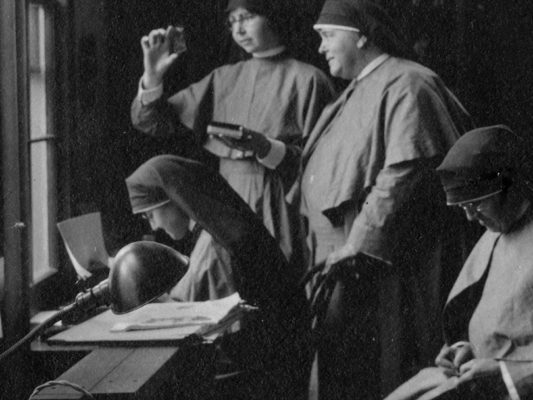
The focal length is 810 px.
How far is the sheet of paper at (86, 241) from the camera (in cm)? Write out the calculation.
Opposite edges: (67, 219), (90, 276)
Actual size ≈ 16.4 cm
Size in pixels = sqrt((90 - 67)^2 + (276 - 219)^2) = 61 px
Distance from the camera = focal length * actual size / size in pixels = 810 * 16.4 / 61 = 217.8 cm
